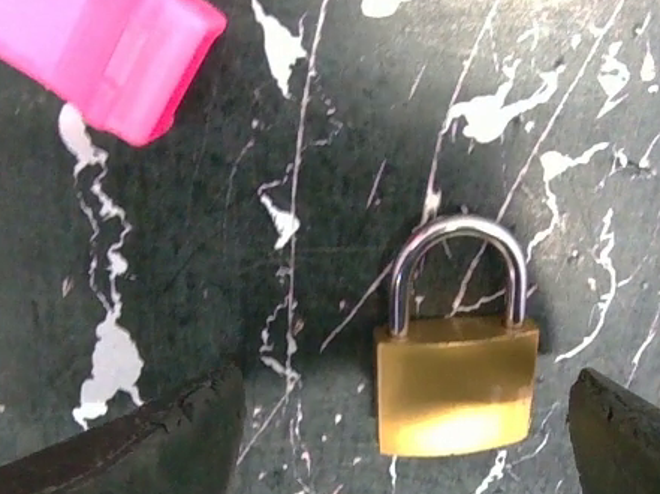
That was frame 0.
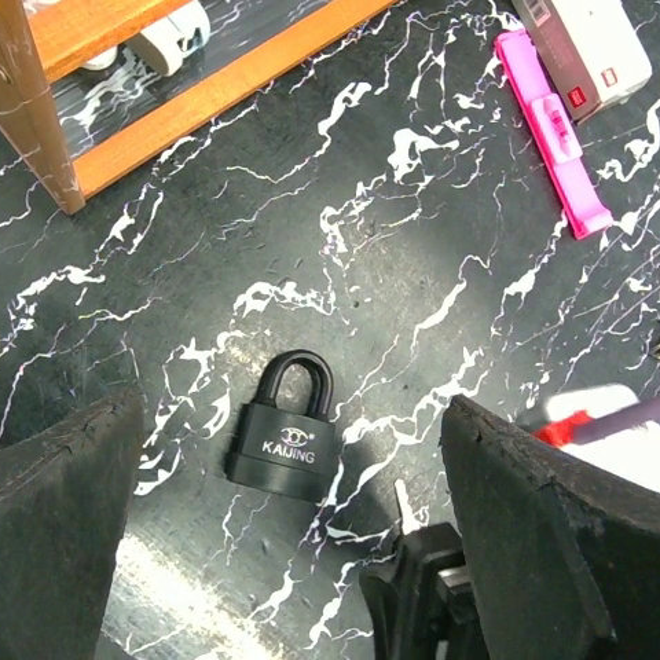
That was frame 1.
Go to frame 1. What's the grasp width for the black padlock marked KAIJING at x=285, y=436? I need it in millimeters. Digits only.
60
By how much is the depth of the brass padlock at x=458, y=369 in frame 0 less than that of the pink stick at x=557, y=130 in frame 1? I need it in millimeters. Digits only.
283
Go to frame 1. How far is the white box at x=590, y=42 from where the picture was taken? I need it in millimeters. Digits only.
415
